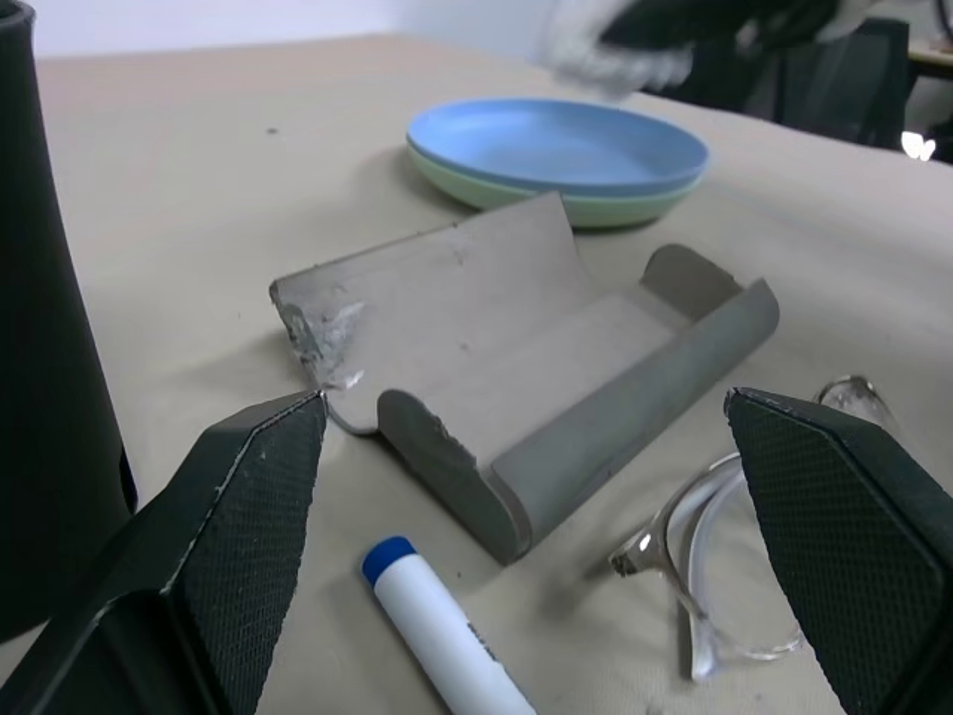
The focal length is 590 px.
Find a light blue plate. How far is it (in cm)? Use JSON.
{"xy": [584, 145], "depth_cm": 43.0}
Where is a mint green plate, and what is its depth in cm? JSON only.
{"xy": [481, 197], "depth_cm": 31.4}
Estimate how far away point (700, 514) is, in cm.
17.0
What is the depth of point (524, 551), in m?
0.15
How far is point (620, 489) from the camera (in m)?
0.18
